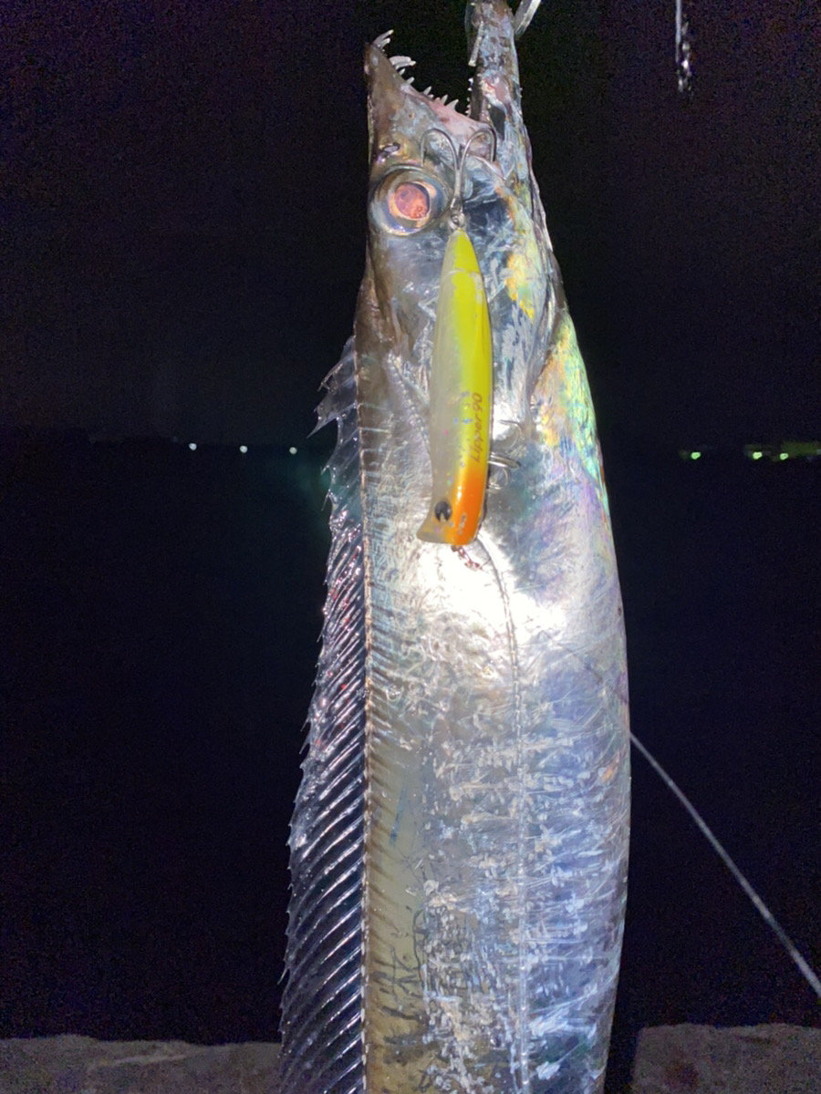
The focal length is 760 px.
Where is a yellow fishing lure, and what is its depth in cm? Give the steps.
Pixel: (459, 396)
Opposite edges: (455, 543), (459, 196)
Size in pixels = √((459 - 455)² + (543 - 196)²) = 347 px
Actual size ≈ 7.2 cm
Distance = focal length × actual size / size in pixels = 760 × 7.2 / 347 = 15.8 cm
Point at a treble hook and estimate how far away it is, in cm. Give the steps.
Pixel: (459, 164)
Opposite edges: (453, 225), (471, 133)
Size in pixels = √((471 - 453)² + (225 - 133)²) = 94 px
Actual size ≈ 2.3 cm
Distance = focal length × actual size / size in pixels = 760 × 2.3 / 94 = 18.6 cm
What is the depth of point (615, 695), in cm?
19.0
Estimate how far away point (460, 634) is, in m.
0.189
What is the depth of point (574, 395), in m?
0.189
